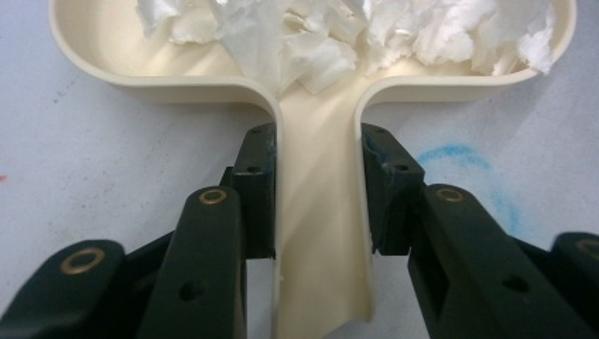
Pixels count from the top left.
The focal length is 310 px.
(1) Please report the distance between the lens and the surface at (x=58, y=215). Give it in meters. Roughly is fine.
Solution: Around 0.12 m.
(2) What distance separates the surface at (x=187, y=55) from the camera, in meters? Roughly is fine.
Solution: About 0.12 m from the camera.
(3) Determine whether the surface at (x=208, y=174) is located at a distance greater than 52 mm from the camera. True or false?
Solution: true
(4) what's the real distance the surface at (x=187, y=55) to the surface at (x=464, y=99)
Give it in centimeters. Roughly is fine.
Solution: It's about 10 cm.
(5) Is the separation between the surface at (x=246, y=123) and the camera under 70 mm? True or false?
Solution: false
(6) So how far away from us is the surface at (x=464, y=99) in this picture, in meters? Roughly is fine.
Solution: Close to 0.10 m.
